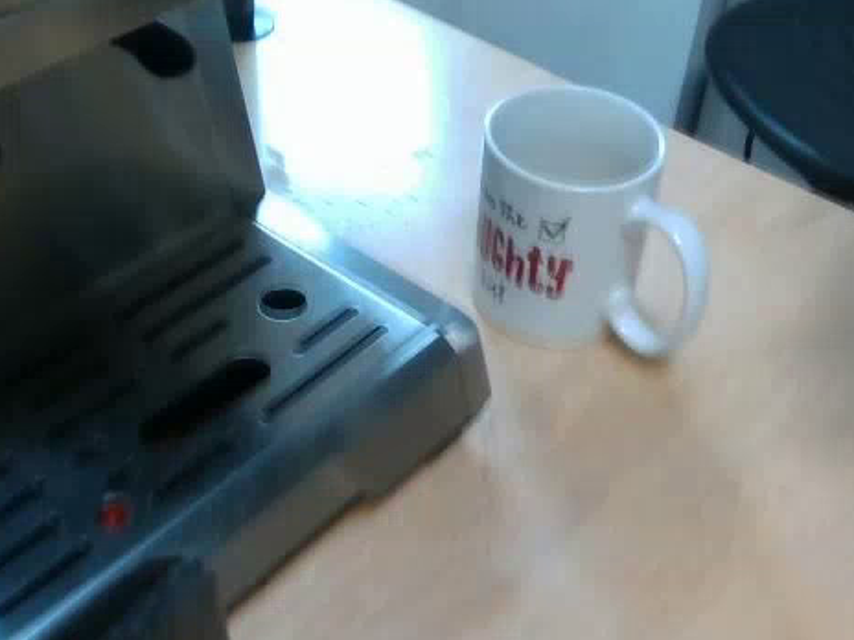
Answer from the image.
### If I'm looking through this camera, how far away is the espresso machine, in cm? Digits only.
40.7

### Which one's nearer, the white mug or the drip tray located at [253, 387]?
drip tray

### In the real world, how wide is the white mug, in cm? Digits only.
9.5

